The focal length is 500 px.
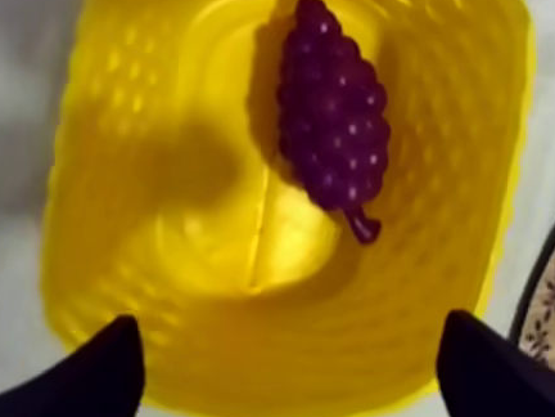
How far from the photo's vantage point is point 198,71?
0.273 meters

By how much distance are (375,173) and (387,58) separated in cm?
7.6

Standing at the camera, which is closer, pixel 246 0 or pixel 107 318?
pixel 107 318

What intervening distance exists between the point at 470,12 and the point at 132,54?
0.525 ft

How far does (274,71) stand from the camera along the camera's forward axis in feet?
0.918

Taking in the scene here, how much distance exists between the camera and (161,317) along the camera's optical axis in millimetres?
249

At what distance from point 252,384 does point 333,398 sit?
0.128ft

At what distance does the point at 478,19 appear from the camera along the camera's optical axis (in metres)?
0.209

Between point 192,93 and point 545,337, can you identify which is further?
point 545,337

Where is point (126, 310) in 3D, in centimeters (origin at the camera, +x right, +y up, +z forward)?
(-7.3, -4.9, 23.0)

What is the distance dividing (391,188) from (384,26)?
96mm

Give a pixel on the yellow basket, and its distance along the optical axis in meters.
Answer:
(94, 192), 0.209 meters

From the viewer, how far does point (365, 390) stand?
21.7 centimetres

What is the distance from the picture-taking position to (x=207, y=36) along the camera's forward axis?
10.61 inches

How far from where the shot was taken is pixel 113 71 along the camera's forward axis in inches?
7.83

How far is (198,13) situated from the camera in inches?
10.29

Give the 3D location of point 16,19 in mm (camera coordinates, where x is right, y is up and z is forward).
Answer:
(-162, 117, 262)
